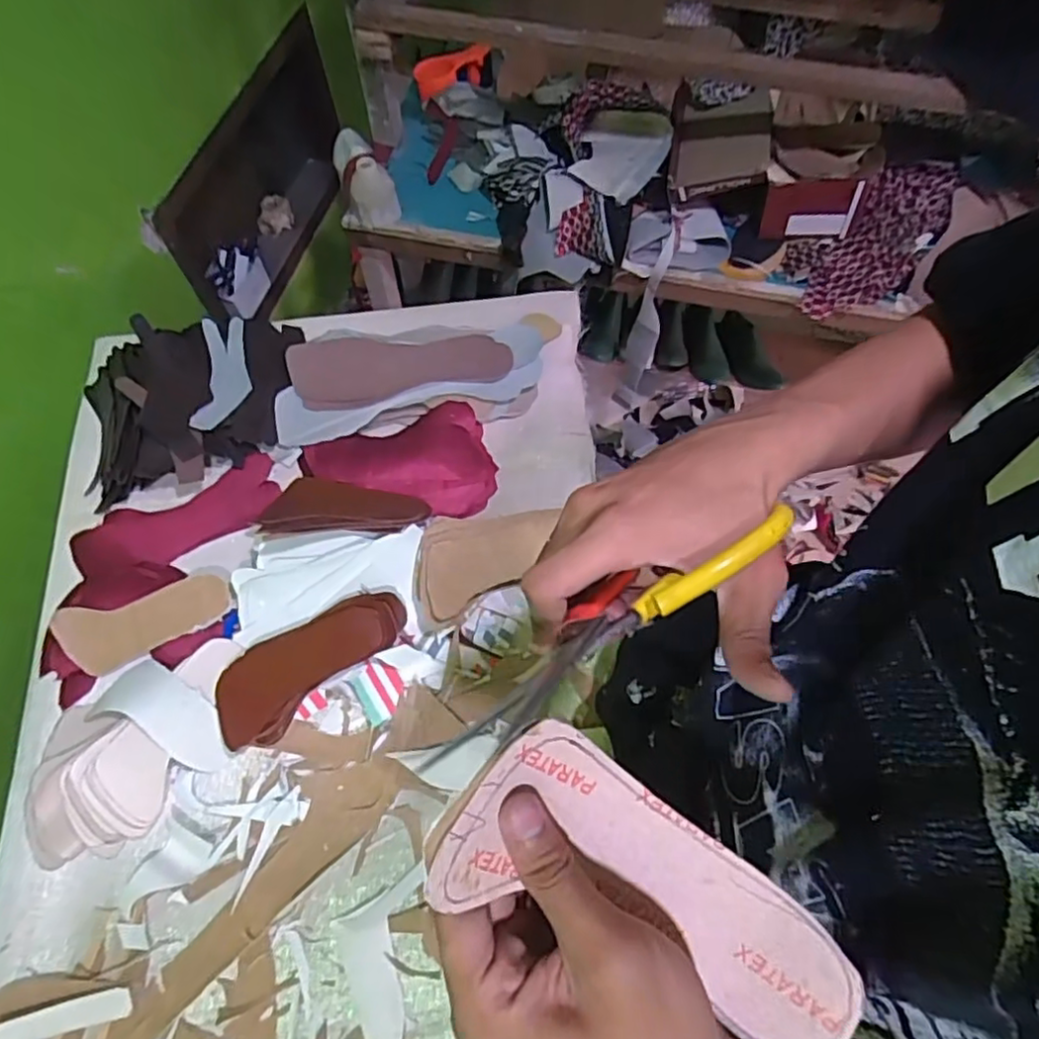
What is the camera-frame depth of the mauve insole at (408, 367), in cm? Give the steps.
Opposite edges: (289, 379), (512, 355)
Actual span across the view ≈ 26.8 cm
Span in pixels = √((512 - 289)² + (379 - 355)²) = 224 px
Focal length ≈ 650 px
Distance from the camera = focal length · actual span / span in pixels = 650 · 26.8 / 224 = 77.8 cm
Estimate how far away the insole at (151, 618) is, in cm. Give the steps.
Opposite edges: (59, 647), (232, 603)
Actual span across the view ≈ 18.3 cm
Span in pixels = √((232 - 59)² + (647 - 603)²) = 179 px
Distance from the camera = focal length · actual span / span in pixels = 650 · 18.3 / 179 = 66.5 cm
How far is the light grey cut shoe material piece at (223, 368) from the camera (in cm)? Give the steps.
Opposite edges: (232, 318), (218, 425)
Actual span across the view ≈ 12.5 cm
Span in pixels = √((232 - 218)² + (425 - 318)²) = 108 px
Distance from the camera = focal length · actual span / span in pixels = 650 · 12.5 / 108 = 75.2 cm
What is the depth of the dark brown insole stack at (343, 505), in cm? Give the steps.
Opposite edges: (260, 513), (431, 509)
Actual span across the view ≈ 18.5 cm
Span in pixels = √((431 - 260)² + (513 - 509)²) = 171 px
Distance from the camera = focal length · actual span / span in pixels = 650 · 18.5 / 171 = 70.3 cm
